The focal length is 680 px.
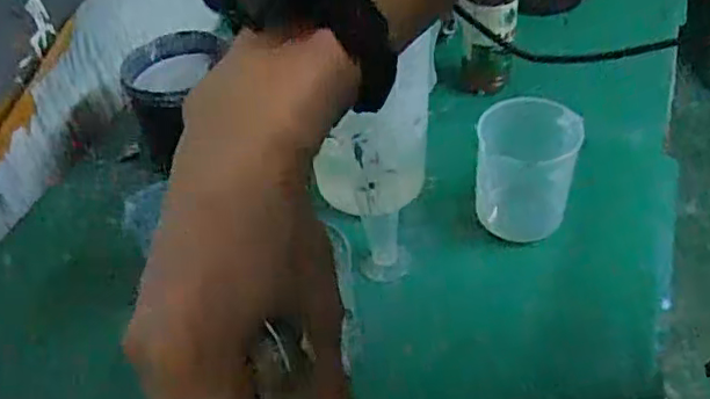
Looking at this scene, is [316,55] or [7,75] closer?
[316,55]

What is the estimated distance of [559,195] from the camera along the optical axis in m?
0.64

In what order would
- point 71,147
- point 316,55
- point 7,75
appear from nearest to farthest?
point 316,55 → point 7,75 → point 71,147

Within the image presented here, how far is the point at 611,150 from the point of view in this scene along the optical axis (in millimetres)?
745

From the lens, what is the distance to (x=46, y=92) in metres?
0.78

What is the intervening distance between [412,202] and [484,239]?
0.08 meters

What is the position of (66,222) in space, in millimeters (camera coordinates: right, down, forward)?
(-329, 26, 778)

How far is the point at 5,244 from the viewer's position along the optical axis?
0.74 m

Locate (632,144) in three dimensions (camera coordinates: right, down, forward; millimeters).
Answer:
(302, -60, 740)

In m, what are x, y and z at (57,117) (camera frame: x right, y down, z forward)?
(-0.350, -0.096, 0.801)

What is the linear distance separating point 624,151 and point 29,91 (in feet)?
2.15

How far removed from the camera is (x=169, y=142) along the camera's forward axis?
0.75m

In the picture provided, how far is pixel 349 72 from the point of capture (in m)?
0.28

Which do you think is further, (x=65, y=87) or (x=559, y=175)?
(x=65, y=87)

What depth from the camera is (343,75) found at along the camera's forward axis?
0.902 feet

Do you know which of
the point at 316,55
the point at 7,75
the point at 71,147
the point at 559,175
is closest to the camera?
the point at 316,55

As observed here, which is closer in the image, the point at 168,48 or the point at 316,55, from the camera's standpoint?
the point at 316,55

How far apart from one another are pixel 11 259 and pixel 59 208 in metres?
0.07

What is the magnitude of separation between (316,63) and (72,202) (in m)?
0.60

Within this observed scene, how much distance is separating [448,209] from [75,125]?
1.523 feet

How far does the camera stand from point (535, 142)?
2.137 ft

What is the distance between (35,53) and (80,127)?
0.381ft

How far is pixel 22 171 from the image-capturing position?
31.20 inches
